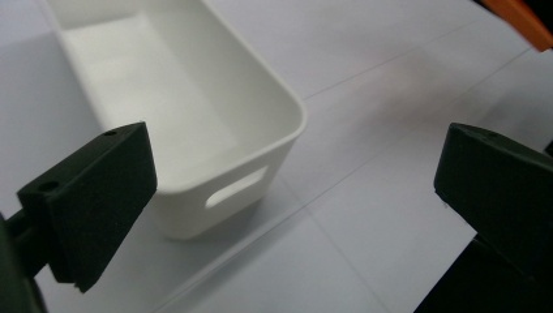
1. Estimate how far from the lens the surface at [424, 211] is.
Seen from the camera, the surface at [424, 211] lies at a depth of 255 millimeters.
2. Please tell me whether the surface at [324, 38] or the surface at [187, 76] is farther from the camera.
Of the two, the surface at [324, 38] and the surface at [187, 76], the farther is the surface at [324, 38].
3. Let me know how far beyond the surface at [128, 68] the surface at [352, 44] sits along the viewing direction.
Seen from the camera, the surface at [352, 44] lies further off than the surface at [128, 68] by about 103 millimeters.
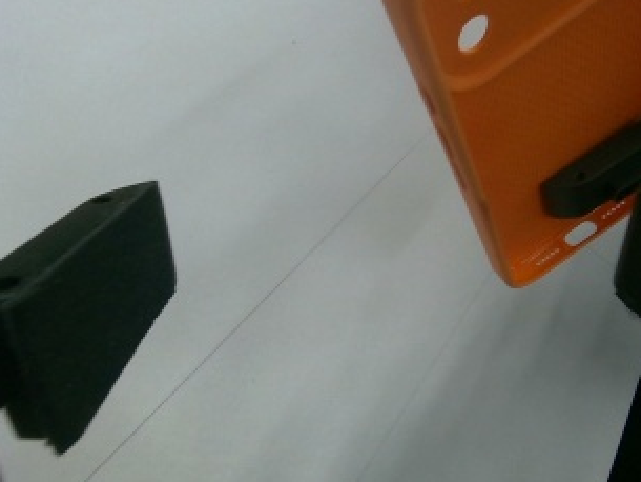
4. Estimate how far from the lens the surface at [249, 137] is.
Seen from the camera, the surface at [249, 137] lies at a depth of 298 millimeters.
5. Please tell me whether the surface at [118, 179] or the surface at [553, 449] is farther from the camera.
Of the two, the surface at [118, 179] and the surface at [553, 449], the farther is the surface at [118, 179].
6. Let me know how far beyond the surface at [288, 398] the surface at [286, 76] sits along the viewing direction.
Seen from the camera, the surface at [286, 76] lies further off than the surface at [288, 398] by about 106 millimeters.
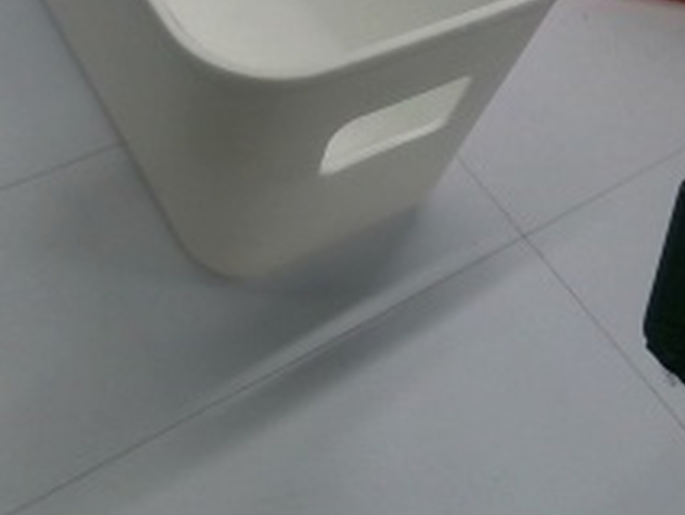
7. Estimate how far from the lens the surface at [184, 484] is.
Seen from the camera, the surface at [184, 484] lies at a depth of 176 millimeters.
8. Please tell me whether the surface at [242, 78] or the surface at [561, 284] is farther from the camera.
Of the two, the surface at [242, 78] and the surface at [561, 284], the farther is the surface at [561, 284].
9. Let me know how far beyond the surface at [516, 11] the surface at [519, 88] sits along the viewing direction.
Seen from the camera, the surface at [519, 88] lies further off than the surface at [516, 11] by about 121 millimeters.
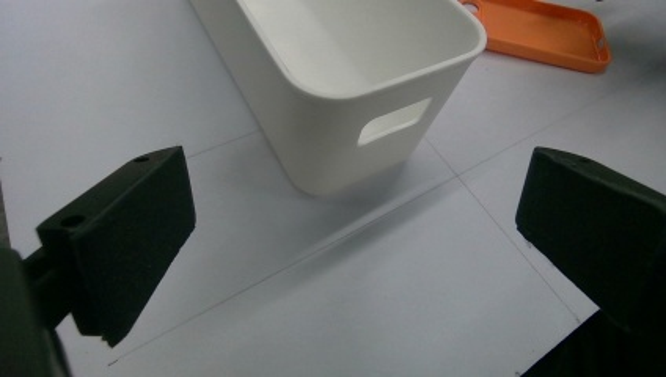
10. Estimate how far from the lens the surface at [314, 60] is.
Seen from the camera, the surface at [314, 60] lies at a depth of 265 millimeters.
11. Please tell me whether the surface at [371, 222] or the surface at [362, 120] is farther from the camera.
Of the two, the surface at [371, 222] and the surface at [362, 120], the farther is the surface at [371, 222].
